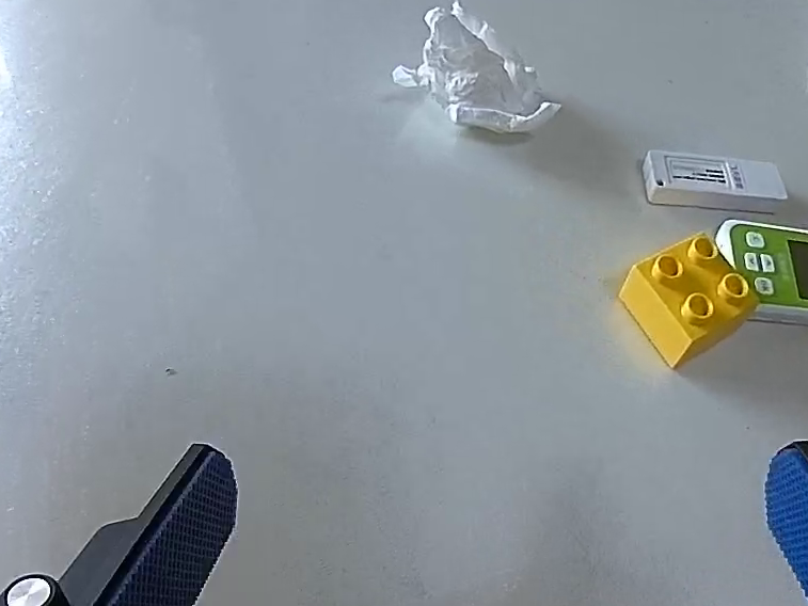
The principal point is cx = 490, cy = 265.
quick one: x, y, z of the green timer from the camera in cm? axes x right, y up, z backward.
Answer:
(10.3, 0.3, -22.2)
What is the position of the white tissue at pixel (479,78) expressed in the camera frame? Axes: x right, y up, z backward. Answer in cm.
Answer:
(-0.8, 7.1, -23.1)
